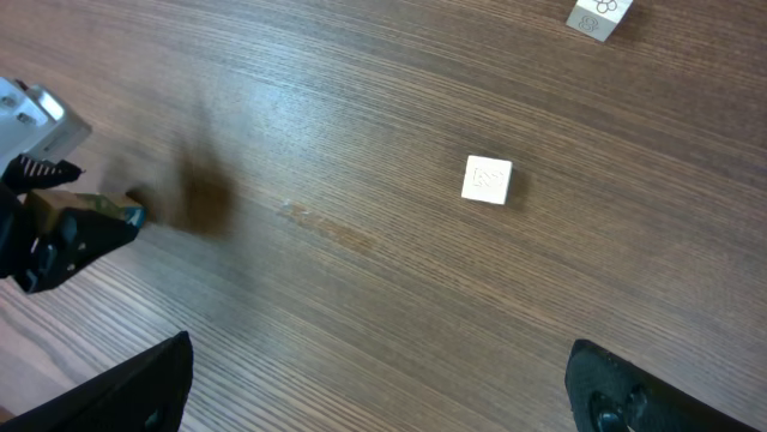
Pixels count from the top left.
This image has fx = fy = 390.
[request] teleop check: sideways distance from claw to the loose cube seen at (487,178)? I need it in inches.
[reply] 2.9 inches to the right
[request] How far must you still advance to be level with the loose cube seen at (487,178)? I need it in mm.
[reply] 190 millimetres
